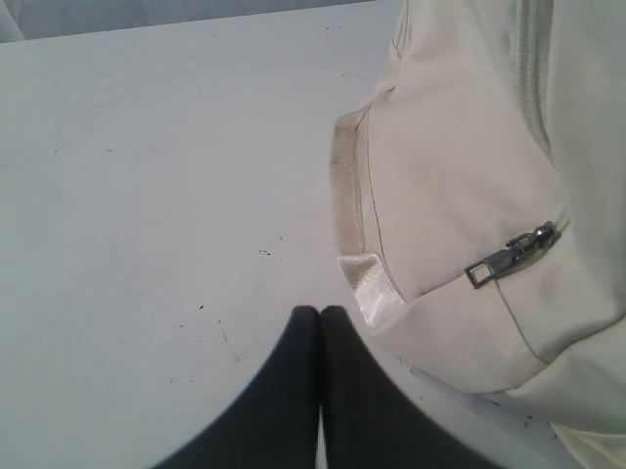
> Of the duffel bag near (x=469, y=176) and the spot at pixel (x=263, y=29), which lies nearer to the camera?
The duffel bag near (x=469, y=176) is nearer the lens.
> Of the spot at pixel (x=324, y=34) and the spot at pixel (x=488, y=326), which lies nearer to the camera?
The spot at pixel (x=488, y=326) is nearer the lens.
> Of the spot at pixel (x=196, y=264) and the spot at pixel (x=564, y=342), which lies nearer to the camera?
The spot at pixel (x=564, y=342) is nearer the lens.
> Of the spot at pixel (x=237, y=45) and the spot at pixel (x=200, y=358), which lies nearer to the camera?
The spot at pixel (x=200, y=358) is nearer the lens.
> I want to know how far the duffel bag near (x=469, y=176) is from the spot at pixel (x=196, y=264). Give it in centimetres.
It comes to 17.7cm.
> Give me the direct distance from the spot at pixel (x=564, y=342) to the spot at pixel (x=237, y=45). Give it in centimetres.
approx 49.7cm
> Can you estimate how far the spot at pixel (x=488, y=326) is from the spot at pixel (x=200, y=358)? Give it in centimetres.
My estimate is 15.0cm.
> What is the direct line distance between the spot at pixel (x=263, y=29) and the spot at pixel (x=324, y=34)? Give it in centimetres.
Somewhere around 8.2cm.
